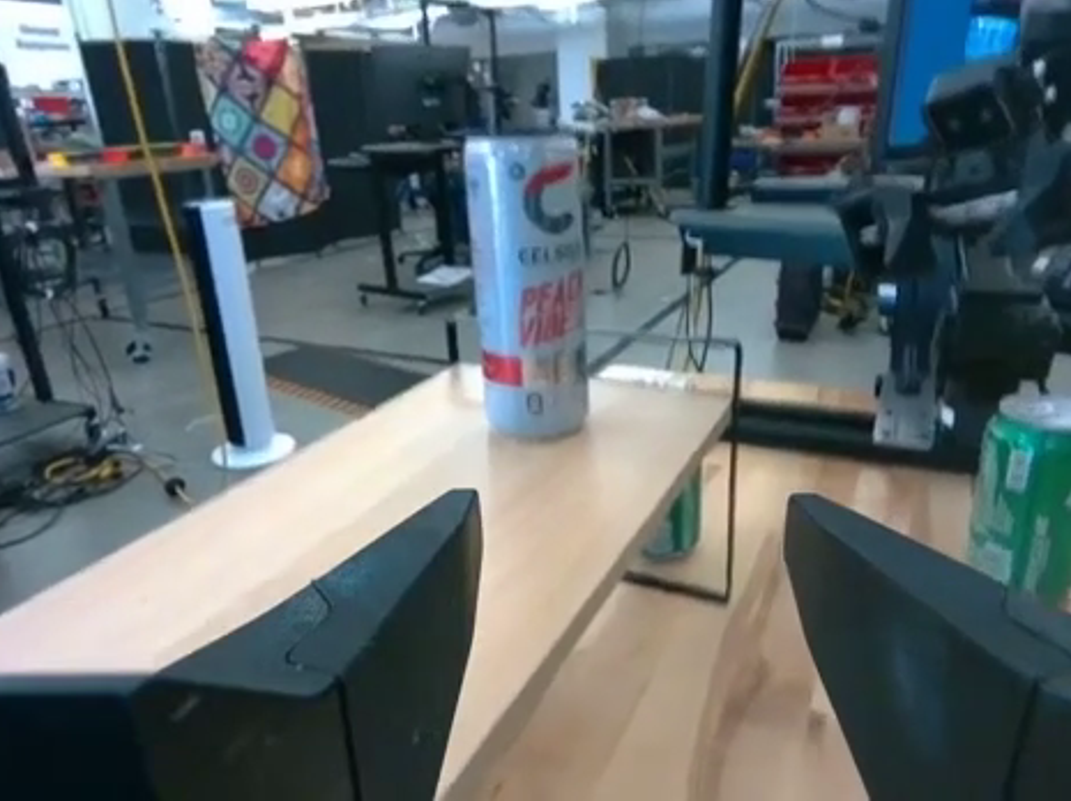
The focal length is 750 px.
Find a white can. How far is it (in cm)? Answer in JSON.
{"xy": [521, 169], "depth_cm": 34.7}
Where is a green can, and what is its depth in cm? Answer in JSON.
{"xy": [1044, 433], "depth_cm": 44.2}
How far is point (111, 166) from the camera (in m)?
3.284
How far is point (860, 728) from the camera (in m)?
0.085
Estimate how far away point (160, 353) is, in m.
3.870
